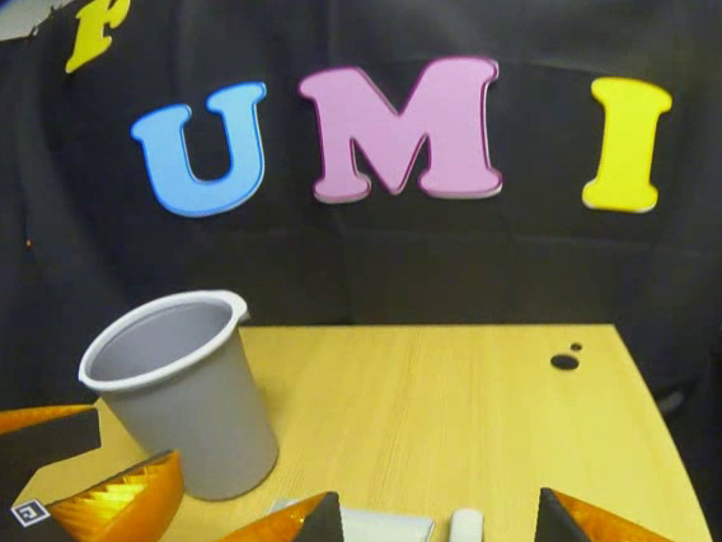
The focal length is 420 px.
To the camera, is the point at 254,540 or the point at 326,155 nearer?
the point at 254,540

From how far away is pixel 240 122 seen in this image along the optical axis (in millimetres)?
600

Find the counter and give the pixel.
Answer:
(441,411)

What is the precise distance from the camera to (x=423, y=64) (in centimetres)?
50.8

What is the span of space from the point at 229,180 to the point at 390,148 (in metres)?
0.274

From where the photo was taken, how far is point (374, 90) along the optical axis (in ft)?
1.775

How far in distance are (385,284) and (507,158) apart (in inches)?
12.41

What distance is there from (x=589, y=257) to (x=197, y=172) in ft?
2.239

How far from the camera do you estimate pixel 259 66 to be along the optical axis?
1.803 ft

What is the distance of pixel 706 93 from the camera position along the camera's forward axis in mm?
401

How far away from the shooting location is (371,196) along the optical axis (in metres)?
0.630

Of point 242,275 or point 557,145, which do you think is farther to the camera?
point 242,275

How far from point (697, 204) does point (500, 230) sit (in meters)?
0.354

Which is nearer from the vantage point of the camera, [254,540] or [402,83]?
[254,540]

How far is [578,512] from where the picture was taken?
9.1cm

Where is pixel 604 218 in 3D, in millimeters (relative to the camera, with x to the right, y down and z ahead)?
(378, -113, 564)

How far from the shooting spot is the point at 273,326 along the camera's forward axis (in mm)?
805

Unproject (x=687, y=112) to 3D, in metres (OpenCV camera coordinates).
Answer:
(0.467, -0.315, 0.433)
